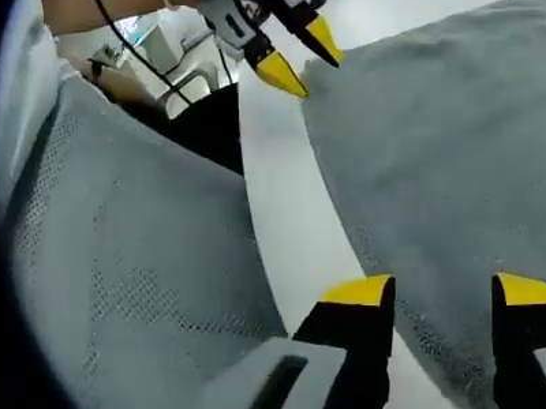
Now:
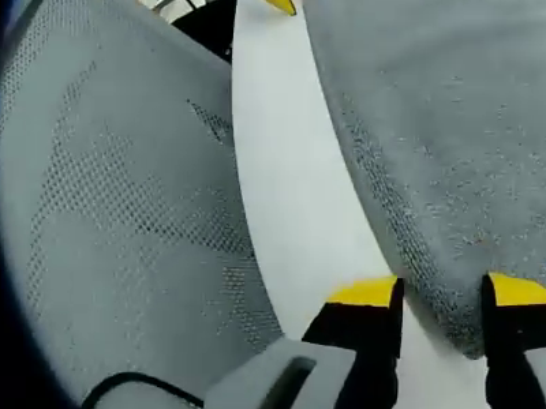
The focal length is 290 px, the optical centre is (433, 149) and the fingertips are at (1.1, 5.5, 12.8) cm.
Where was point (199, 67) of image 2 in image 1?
[215, 183]
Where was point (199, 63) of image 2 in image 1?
[215, 179]
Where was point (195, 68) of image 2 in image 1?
[212, 185]
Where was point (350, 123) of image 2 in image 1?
[359, 226]
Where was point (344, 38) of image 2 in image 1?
[344, 146]
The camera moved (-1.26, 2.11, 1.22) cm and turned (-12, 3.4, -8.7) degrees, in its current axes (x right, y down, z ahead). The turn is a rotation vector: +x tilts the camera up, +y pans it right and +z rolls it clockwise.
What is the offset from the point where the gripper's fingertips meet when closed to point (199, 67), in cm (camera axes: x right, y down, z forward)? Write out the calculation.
In image 1: (215, 183)
Lens distortion: too large to triangulate
Estimated depth ≈ 16.7 cm
Right of the camera ≈ -18.6 cm
Down from the camera ≈ -6.5 cm
From the fingertips = (right, down, depth) - fingertips = (-18.6, -6.5, 16.7) - (1.1, 5.5, 12.8) = (-19.7, -12.0, 3.9) cm
Is that point where the fingertips would close? no
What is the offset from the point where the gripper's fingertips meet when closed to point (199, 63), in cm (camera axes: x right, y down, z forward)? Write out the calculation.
In image 1: (215, 179)
Lens distortion: too large to triangulate
Estimated depth ≈ 16.8 cm
Right of the camera ≈ -18.8 cm
Down from the camera ≈ -6.9 cm
From the fingertips = (right, down, depth) - fingertips = (-18.8, -6.9, 16.8) - (1.1, 5.5, 12.8) = (-19.9, -12.4, 4.0) cm
Is that point where the fingertips would close? no
